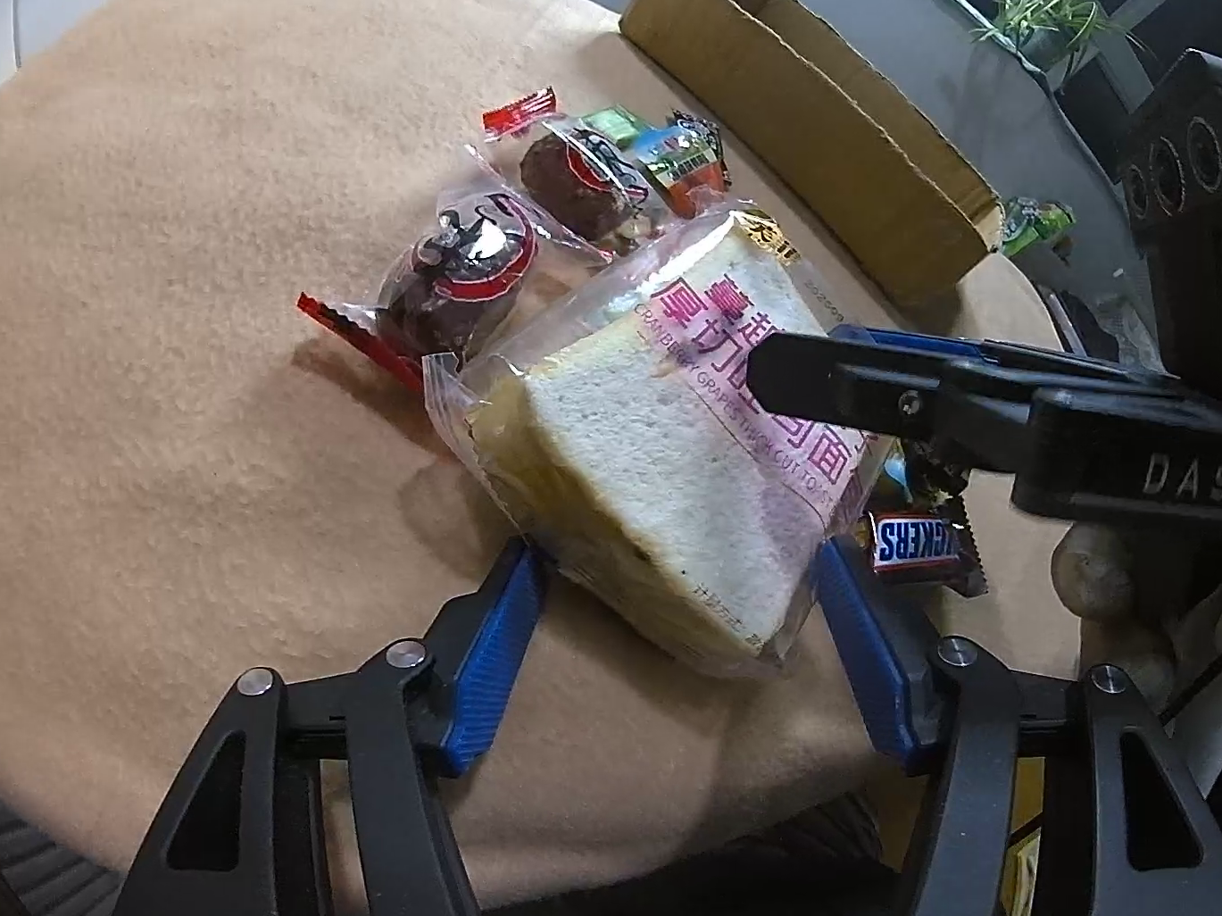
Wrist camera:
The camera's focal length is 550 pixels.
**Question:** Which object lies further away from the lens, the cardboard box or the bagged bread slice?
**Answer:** the cardboard box

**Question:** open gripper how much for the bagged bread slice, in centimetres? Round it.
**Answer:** 5cm

